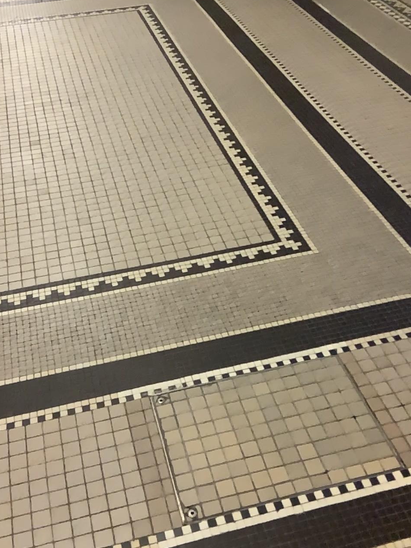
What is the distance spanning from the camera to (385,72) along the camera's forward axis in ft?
11.7

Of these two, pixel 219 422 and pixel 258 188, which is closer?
pixel 219 422

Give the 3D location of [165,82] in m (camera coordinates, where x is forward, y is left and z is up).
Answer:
(3.56, 0.21, 1.00)

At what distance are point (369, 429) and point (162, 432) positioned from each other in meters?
0.53

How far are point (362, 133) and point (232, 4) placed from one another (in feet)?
6.53

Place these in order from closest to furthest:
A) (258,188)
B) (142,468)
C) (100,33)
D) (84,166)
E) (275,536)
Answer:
(275,536), (142,468), (258,188), (84,166), (100,33)

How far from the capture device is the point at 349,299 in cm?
217

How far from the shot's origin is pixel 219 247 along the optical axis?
242cm

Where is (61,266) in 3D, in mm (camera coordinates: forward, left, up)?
(2361, 497, 24)

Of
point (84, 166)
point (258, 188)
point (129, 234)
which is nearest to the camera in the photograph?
point (129, 234)

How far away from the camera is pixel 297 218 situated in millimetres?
2530

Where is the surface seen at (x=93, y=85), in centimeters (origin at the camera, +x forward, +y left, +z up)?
(356, 59, 99)

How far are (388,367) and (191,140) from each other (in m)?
1.51

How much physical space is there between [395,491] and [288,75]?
2.47 metres

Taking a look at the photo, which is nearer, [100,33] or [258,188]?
[258,188]

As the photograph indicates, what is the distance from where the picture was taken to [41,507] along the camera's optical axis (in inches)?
64.1

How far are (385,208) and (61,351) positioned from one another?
51.6 inches

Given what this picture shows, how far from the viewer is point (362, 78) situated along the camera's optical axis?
11.5 ft

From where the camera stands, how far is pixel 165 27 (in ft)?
13.8

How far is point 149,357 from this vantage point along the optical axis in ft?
6.57

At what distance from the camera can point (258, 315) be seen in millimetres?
2126

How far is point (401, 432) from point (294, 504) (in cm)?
35

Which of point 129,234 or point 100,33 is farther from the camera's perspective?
point 100,33
